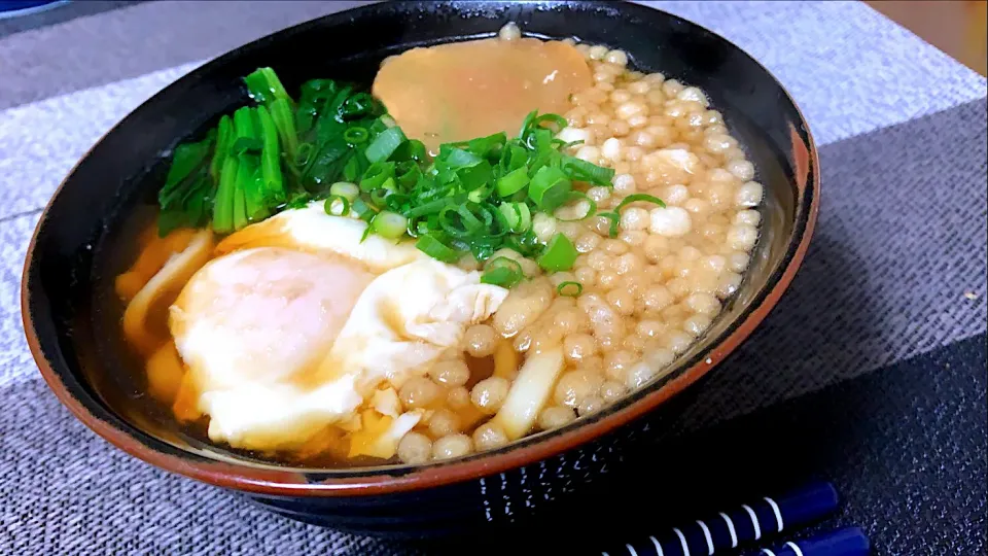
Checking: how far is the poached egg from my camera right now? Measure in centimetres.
26.4 cm
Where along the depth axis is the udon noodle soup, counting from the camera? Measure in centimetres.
27.4 cm
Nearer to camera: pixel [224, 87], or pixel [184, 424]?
Pixel [184, 424]
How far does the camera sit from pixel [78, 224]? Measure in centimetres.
27.9 cm
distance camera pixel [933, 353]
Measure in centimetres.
29.6 cm
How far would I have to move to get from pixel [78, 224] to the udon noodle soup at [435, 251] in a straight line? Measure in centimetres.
8.5 cm
